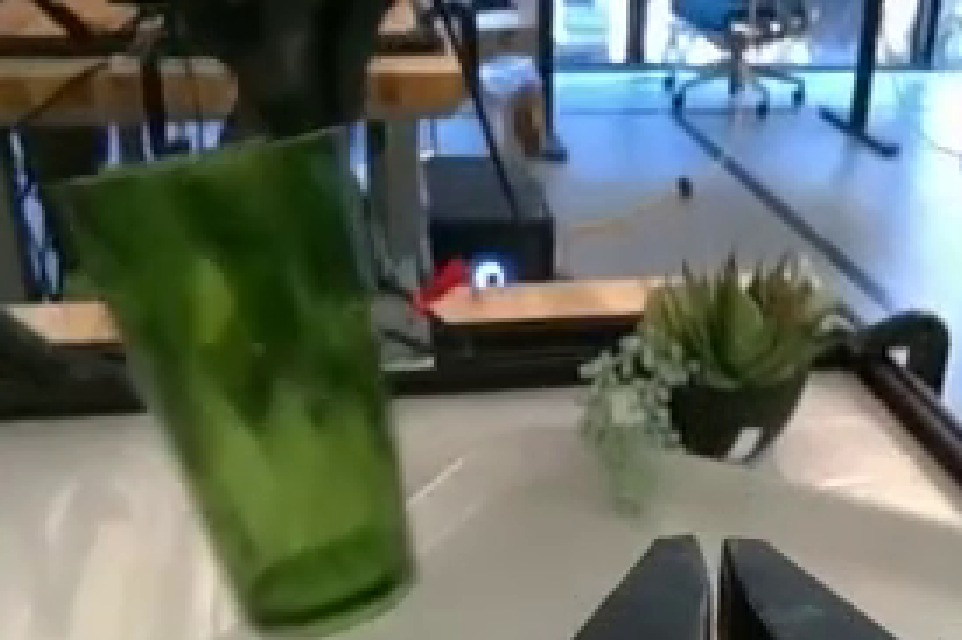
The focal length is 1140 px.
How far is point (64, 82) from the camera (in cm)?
148.3
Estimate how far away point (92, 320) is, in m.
0.77
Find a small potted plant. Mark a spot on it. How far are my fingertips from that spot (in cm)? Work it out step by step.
Where the fingertips would meet: pixel (730, 596), depth ≈ 10.9 cm
Small potted plant: pixel (704, 379), depth ≈ 60.2 cm
Ahead = object depth − fingertip depth = 60.2 − 10.9 = 49.3 cm
Right of the fingertips ≈ 3.4 cm
Down from the fingertips ≈ -3.1 cm
Total distance = √(ahead² + right² + down²) = √(49.3² + 3.4² + (-3.1)²) = 49.5 cm
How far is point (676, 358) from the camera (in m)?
0.61
